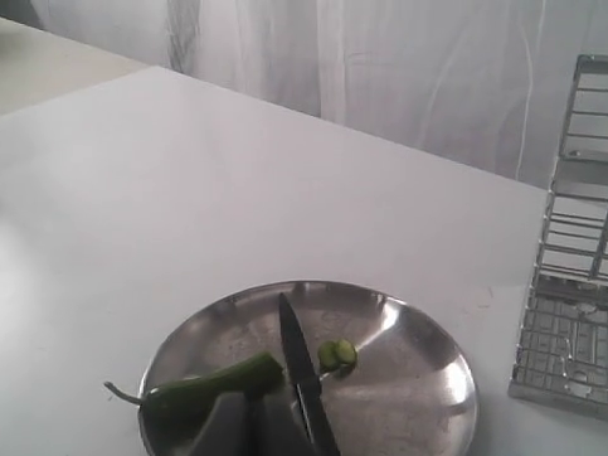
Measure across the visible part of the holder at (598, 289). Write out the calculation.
Real span: about 25.1 cm
Opposite edges: (582, 56), (582, 413)
Span in the image = 413 - 56 = 357 px
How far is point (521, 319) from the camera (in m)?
0.521
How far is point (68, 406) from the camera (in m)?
0.521
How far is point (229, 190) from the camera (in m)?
0.787
